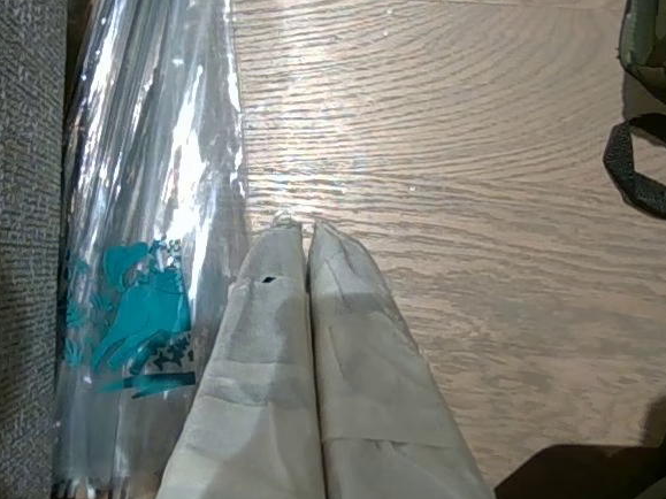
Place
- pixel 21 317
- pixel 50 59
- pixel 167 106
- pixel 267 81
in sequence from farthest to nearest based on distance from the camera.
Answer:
pixel 267 81 > pixel 167 106 > pixel 50 59 > pixel 21 317

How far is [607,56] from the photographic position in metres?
0.59

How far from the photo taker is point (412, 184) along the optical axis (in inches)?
22.79

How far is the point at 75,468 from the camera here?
1.521 feet

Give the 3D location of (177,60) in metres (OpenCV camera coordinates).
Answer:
(-0.108, -0.131, 0.515)

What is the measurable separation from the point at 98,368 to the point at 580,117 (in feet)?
1.31

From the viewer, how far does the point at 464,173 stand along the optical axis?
58.3 centimetres

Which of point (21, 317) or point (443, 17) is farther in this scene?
point (443, 17)

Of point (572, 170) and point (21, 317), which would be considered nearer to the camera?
point (21, 317)

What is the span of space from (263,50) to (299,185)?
106mm

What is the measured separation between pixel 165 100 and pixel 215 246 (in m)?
0.11

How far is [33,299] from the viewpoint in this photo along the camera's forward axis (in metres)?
0.38

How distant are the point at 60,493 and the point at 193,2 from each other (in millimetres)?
351

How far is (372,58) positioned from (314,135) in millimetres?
72

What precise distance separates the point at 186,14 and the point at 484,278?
11.55 inches

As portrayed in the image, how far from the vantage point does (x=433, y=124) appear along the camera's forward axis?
58.0 cm

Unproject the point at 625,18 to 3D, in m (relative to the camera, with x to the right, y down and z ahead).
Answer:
(0.212, -0.169, 0.586)

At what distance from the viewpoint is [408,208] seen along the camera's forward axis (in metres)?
0.58

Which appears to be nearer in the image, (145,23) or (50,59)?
(50,59)

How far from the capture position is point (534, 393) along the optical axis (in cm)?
58.9

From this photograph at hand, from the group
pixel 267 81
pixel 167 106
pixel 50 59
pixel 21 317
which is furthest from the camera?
pixel 267 81

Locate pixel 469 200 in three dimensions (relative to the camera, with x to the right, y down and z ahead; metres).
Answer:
(0.102, -0.036, 0.584)

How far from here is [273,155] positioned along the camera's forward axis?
568mm
